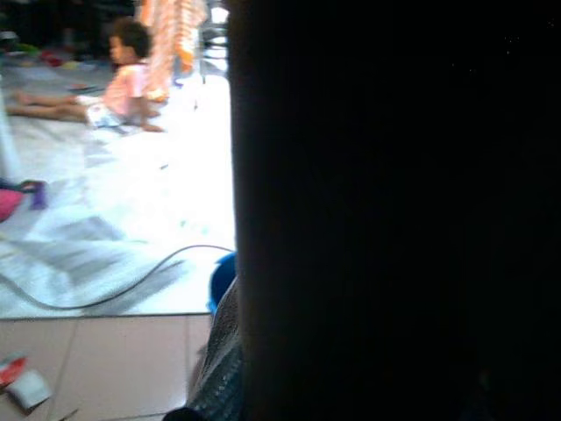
[request] Which is nearer to the camera, would you say: pixel <72, 308> or pixel <251, 202>?
[reply] Pixel <251, 202>.
[request] Which is nearer to the camera, would you say: pixel <46, 380> or pixel <148, 244>?
[reply] Pixel <46, 380>.
[request] Which is nearer to the camera, would you say: pixel <58, 277> or pixel <237, 368>?
[reply] Pixel <237, 368>.
[request] Depth reading at pixel <69, 330>? Use cm.
[reply] 89.7cm.
